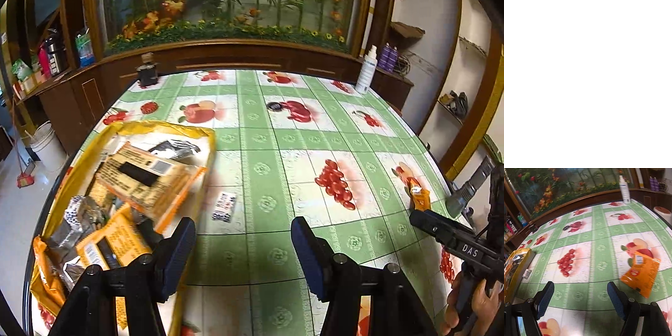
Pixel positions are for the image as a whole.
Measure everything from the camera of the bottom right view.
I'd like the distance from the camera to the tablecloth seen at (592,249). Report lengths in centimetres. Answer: About 23.9 centimetres.
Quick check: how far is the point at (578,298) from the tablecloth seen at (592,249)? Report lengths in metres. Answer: About 0.132 metres.
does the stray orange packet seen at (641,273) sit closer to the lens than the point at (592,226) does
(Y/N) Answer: Y.
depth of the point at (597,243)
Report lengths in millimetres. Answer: About 251 millimetres.
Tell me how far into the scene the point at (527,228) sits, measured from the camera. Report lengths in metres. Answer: About 1.232 metres.
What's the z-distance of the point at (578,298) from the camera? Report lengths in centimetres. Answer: About 15.4 centimetres.
